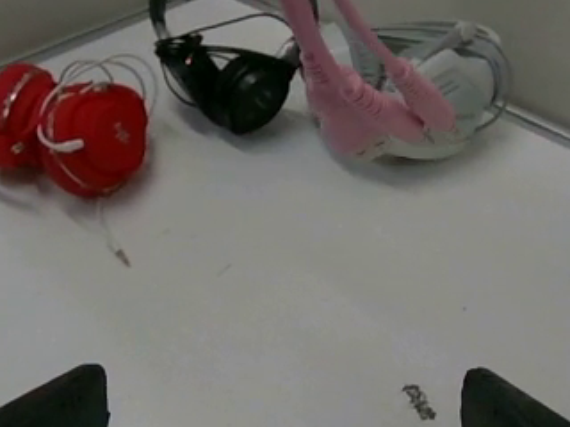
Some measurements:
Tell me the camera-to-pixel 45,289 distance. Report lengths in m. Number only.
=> 0.503
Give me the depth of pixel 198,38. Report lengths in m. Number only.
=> 0.626
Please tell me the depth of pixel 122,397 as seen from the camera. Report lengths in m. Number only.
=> 0.428
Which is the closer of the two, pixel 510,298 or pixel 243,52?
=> pixel 510,298
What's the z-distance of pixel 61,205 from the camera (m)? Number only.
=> 0.575
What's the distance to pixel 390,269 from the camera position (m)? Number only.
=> 0.511
